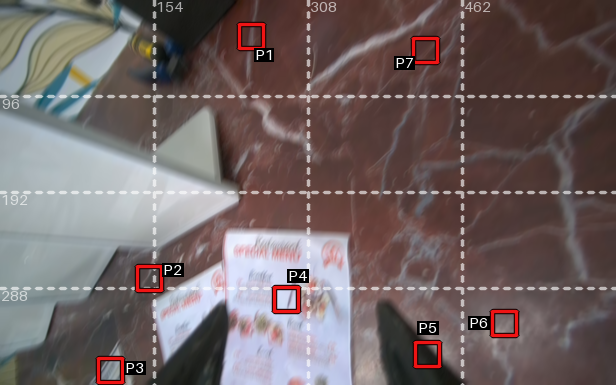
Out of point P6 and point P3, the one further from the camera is point P3.
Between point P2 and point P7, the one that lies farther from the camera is point P2.
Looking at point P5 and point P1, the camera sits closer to point P5.
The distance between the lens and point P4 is 21 cm.
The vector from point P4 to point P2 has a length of 23 cm.
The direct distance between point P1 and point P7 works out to 20 cm.
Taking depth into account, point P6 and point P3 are 50 cm apart.
